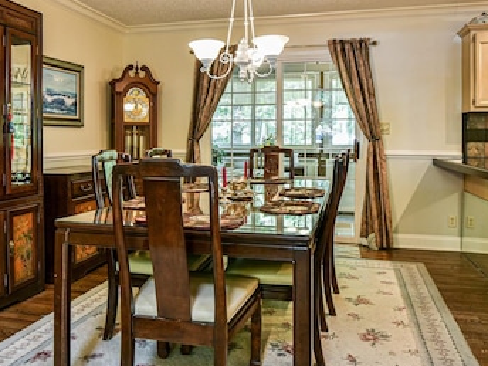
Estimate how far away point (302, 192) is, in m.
2.770
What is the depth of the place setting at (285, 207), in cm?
219.1
